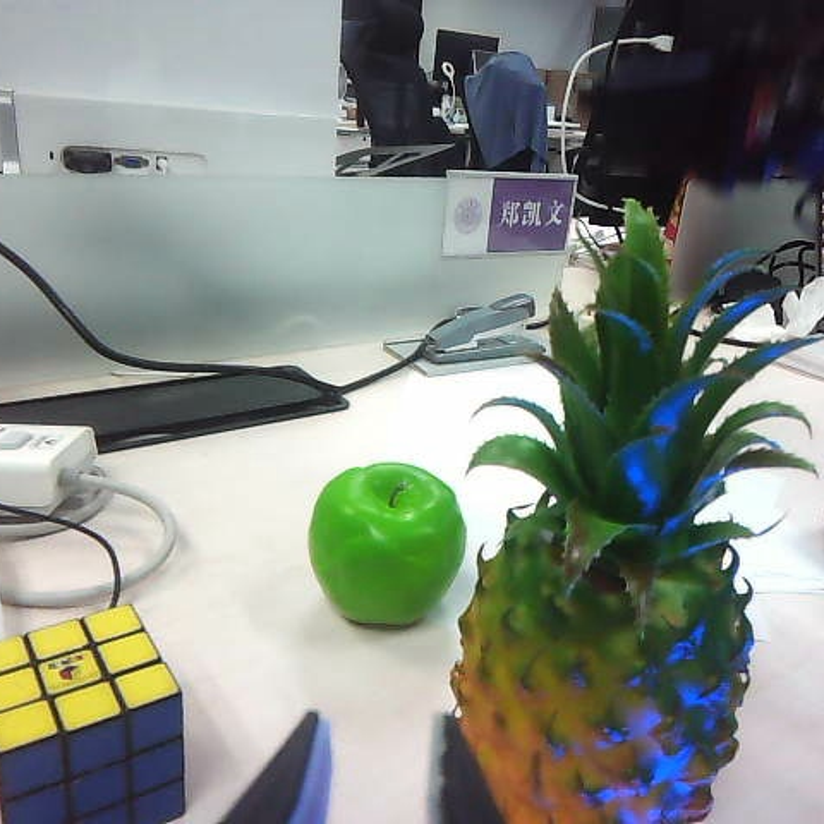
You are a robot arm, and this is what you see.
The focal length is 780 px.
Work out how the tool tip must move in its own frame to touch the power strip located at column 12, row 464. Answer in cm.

23.6 centimeters to the left, then 15.2 centimeters down, then 29.5 centimeters forward

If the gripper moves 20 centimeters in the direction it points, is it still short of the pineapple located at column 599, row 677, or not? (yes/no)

no

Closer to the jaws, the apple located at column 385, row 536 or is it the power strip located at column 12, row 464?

the apple

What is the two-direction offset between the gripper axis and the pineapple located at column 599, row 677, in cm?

5.2 centimeters to the right, then 10.6 centimeters down

